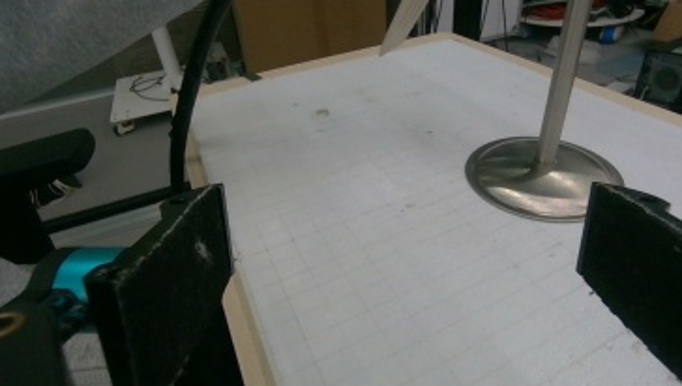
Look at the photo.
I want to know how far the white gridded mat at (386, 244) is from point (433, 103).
Somewhere around 0.285m.

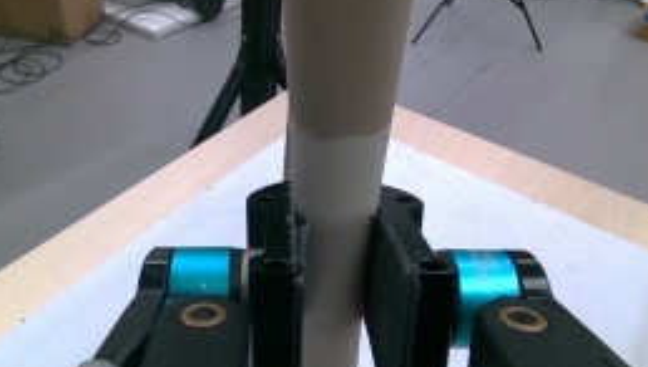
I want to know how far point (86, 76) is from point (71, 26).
Somewhere around 0.318m.

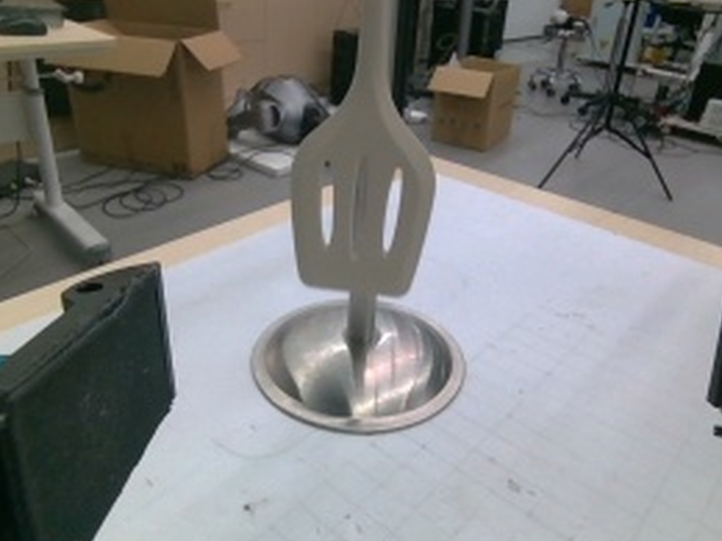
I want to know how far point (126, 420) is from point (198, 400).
Somewhere around 0.322m.

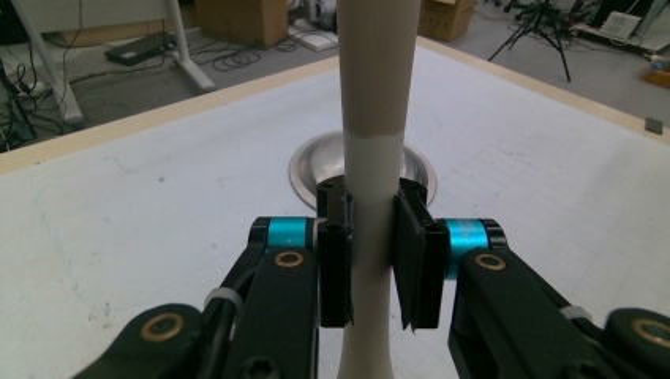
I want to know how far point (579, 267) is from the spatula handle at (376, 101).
Somewhere around 0.291m.

